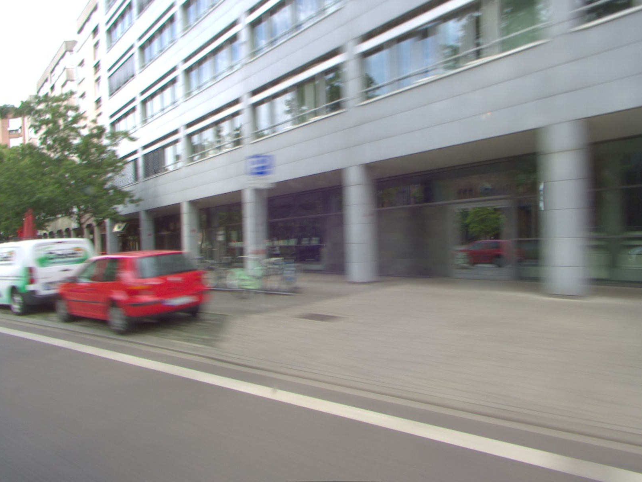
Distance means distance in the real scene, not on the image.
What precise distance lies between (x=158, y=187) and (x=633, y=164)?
2306cm

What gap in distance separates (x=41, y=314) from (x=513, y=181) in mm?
13164

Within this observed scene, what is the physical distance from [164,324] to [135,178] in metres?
21.9

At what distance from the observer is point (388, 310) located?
8021 mm

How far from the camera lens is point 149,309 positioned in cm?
702

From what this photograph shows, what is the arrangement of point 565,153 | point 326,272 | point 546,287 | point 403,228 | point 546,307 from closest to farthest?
point 546,307, point 565,153, point 546,287, point 403,228, point 326,272

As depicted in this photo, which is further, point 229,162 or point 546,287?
point 229,162

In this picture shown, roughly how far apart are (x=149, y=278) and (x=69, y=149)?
19.2m

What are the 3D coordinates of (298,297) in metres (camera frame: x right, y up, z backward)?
(-0.57, -1.41, -10.12)

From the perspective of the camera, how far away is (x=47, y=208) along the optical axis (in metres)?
20.2

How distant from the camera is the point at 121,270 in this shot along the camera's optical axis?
728 cm

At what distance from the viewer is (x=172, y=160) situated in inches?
940

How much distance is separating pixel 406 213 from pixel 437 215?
1253mm

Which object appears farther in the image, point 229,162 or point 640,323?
point 229,162

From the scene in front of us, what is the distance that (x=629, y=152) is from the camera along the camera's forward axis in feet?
37.5

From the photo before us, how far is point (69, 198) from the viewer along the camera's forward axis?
64.4 ft

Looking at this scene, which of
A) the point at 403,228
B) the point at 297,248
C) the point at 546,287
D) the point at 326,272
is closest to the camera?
the point at 546,287

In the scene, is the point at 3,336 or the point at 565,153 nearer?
the point at 3,336

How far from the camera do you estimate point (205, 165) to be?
19.7m

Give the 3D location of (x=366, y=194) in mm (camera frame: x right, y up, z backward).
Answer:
(1491, 1437, -12675)

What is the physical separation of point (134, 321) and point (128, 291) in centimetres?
59

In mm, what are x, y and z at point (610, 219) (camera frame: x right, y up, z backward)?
(8841, 617, -11746)

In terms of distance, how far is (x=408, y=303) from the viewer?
28.7 feet
